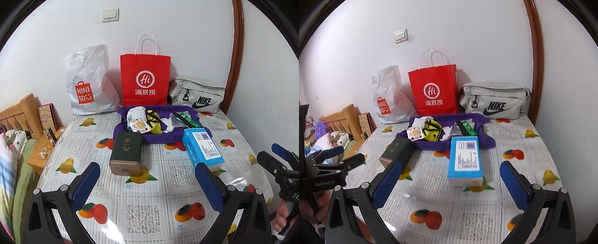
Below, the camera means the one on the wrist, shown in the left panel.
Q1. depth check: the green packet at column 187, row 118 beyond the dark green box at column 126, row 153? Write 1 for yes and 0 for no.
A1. 1

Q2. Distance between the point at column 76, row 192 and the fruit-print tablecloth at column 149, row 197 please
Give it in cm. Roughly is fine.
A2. 24 cm

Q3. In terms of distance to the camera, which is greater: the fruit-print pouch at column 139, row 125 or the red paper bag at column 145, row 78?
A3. The red paper bag

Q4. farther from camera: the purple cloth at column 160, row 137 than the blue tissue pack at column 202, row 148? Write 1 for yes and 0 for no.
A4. 1

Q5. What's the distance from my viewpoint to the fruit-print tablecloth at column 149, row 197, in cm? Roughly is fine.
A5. 26 cm

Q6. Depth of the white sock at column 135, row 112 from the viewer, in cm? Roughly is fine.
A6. 43 cm

